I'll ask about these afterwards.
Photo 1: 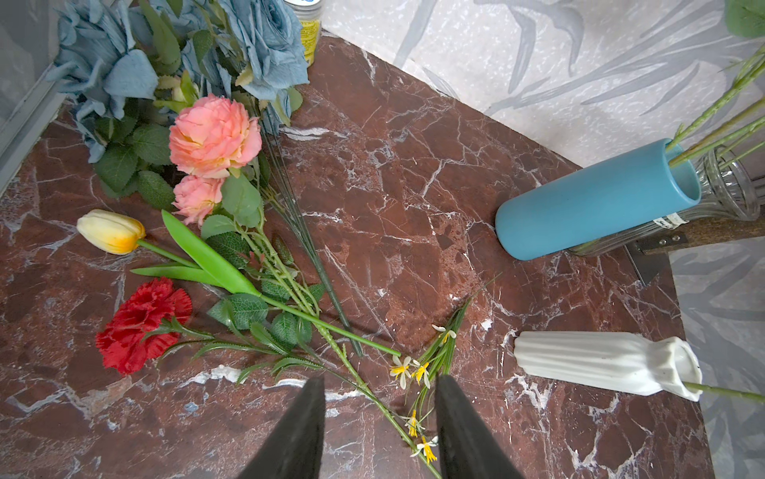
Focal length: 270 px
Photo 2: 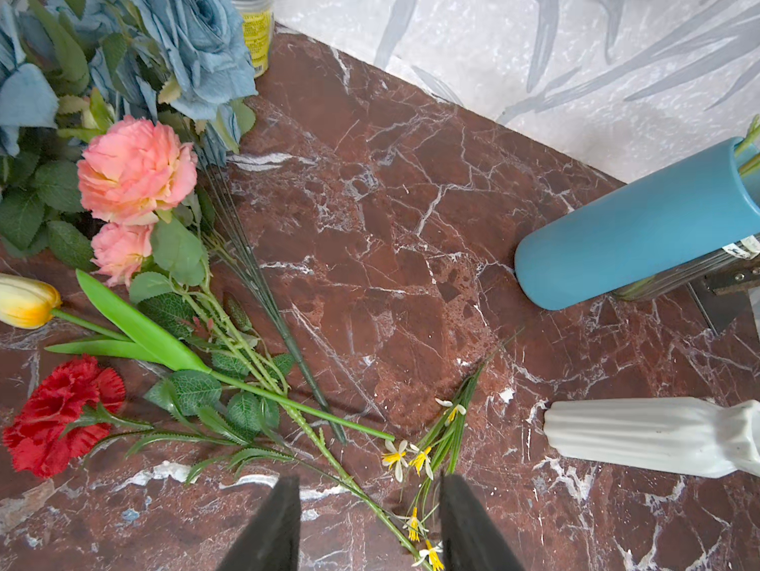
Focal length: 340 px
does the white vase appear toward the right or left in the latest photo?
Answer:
right
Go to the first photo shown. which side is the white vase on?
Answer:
right
